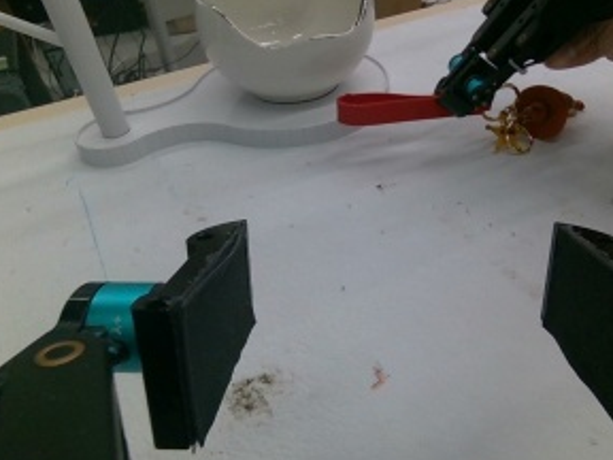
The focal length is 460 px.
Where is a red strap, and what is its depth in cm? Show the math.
Position in the image: (365, 107)
Opposite edges: (339, 109), (445, 109)
Size in the image = 445 - 339 = 106 px
Actual size ~ 7.5 cm
Distance from the camera = focal length * actual size / size in the image = 460 * 7.5 / 106 = 32.5 cm
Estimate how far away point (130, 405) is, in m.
0.20
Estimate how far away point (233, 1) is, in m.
0.37
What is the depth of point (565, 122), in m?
0.34
